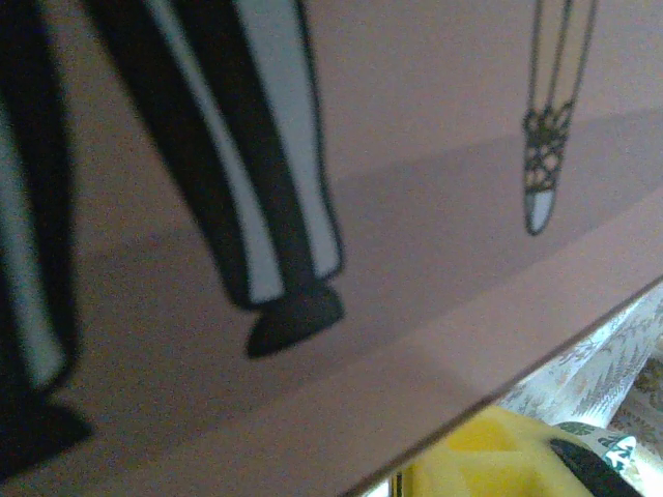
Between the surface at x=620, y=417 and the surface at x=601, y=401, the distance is 15.3 centimetres.
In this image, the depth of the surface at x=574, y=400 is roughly 38.1 centimetres.
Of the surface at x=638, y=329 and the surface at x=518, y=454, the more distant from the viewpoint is the surface at x=638, y=329.
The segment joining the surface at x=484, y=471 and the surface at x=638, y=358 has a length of 52.1 centimetres.
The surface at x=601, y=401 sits 43.5 centimetres from the camera.
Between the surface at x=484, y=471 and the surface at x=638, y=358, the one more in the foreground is the surface at x=484, y=471.
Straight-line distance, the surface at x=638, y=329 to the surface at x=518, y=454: 45.3 centimetres.
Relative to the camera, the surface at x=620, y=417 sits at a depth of 53.9 centimetres.
